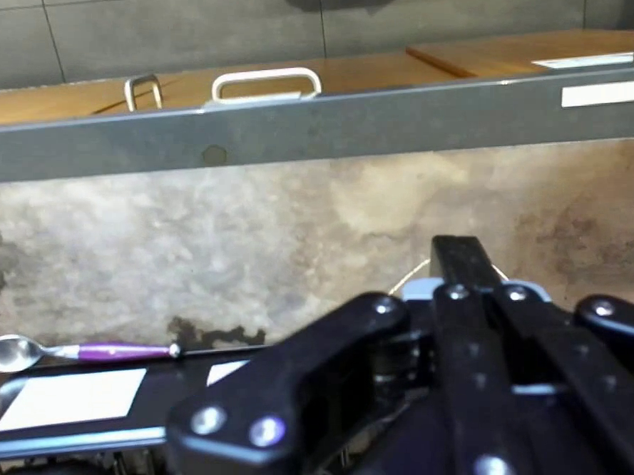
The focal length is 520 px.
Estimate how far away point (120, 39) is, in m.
1.188
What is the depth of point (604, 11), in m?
1.200
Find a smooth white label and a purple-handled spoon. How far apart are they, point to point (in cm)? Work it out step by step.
Smooth white label: at (83, 397), depth ≈ 42.0 cm
Purple-handled spoon: at (11, 352), depth ≈ 45.3 cm
Offset in the image plane ≈ 8.5 cm
Depth offset = 45.3 − 42.0 = 3.3 cm
Distance = √(offset in the image plane² + depth offset²) = √(8.5² + 3.3²) = 9.1 cm
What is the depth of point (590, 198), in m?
0.433
